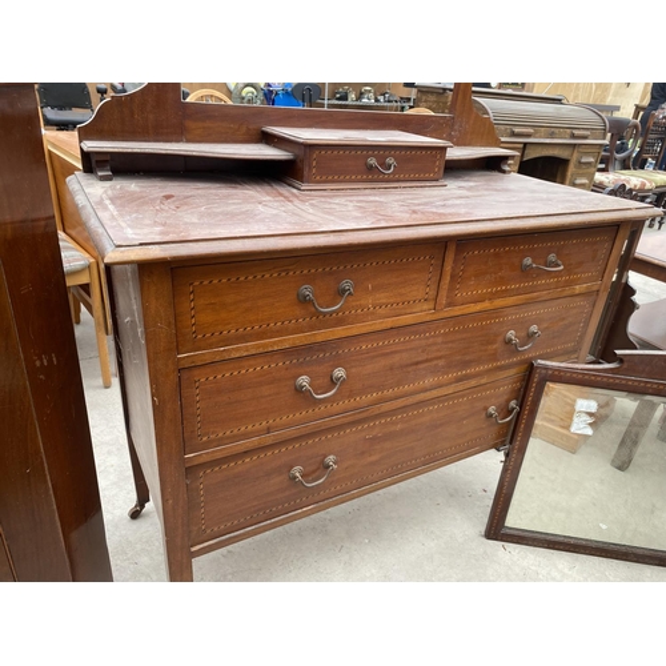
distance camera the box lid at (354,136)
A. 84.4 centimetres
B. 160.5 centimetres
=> B.
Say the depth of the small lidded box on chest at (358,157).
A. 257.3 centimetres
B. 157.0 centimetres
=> B.
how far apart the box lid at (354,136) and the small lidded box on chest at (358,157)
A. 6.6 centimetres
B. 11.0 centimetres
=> A.
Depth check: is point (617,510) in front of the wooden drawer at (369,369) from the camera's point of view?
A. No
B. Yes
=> A.
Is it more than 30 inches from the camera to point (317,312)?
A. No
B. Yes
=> B.
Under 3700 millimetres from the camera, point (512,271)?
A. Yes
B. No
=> A.
